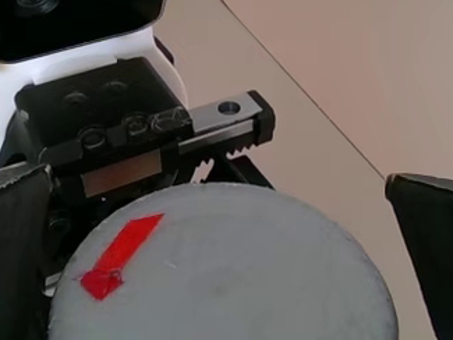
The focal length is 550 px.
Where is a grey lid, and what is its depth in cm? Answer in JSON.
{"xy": [226, 305], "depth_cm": 8.3}
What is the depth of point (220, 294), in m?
0.084
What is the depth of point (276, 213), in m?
0.096
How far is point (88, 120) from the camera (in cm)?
12.8
